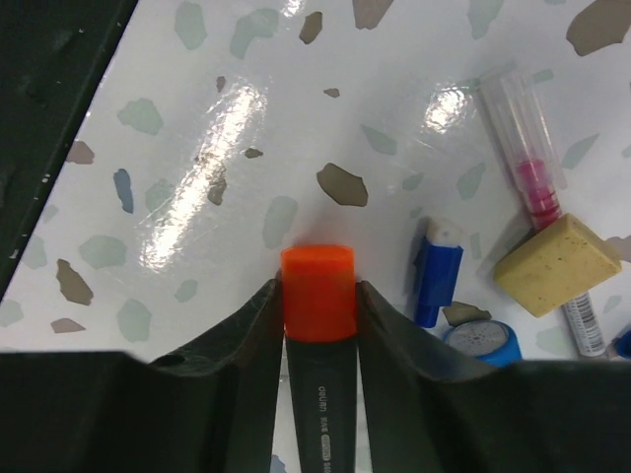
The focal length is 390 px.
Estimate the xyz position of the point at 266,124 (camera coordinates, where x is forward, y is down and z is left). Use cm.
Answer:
(13.5, -4.1, 2.0)

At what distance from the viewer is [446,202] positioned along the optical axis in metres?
0.14

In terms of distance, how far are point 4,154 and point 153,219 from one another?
0.06 m

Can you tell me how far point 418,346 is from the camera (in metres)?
0.08

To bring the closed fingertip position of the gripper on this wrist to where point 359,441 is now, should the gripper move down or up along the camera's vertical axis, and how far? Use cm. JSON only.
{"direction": "down", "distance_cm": 7.2}

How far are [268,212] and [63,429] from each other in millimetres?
117

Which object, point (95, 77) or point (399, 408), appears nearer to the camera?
point (399, 408)

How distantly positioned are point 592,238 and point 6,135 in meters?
0.20

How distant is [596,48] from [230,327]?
145mm

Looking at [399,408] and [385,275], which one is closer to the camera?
[399,408]

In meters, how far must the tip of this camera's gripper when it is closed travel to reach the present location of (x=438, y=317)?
0.05

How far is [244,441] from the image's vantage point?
7.0 cm

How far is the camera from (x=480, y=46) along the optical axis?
0.416 feet

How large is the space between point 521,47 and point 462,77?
2.1cm

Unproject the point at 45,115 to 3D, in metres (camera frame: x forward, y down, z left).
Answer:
(0.134, -0.044, 0.097)

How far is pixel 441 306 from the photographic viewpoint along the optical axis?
0.505 ft

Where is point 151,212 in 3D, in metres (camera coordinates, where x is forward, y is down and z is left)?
(0.145, -0.011, 0.065)

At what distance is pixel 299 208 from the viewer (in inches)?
5.65

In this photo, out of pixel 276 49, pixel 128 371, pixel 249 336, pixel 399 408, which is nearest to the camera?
pixel 128 371

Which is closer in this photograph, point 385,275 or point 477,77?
point 477,77

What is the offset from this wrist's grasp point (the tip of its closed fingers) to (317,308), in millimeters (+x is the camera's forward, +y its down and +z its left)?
(-16, 5, 0)

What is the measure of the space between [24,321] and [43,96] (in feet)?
0.30

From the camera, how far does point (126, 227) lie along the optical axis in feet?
0.48

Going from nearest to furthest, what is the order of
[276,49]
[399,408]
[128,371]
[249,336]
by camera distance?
[128,371], [399,408], [249,336], [276,49]

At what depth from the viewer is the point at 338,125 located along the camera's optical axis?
0.14m

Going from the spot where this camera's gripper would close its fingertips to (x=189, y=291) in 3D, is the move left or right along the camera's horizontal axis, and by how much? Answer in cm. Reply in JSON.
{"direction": "left", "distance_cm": 5.2}

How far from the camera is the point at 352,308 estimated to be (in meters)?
0.14
